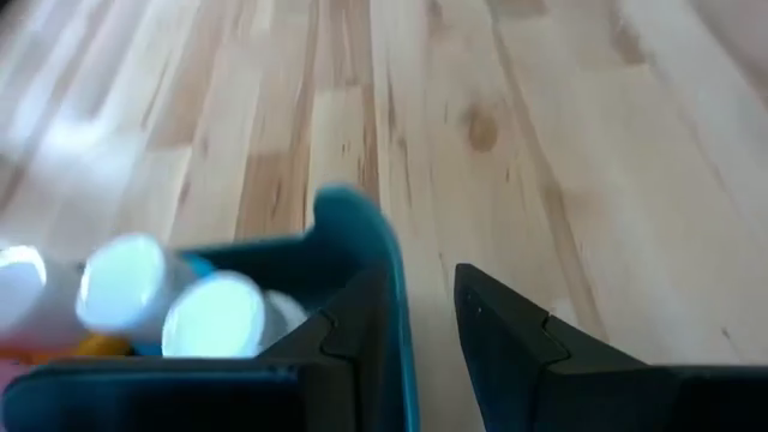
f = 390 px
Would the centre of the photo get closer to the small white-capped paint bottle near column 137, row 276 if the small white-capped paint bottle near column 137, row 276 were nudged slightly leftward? no
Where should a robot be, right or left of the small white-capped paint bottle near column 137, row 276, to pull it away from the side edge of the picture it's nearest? right
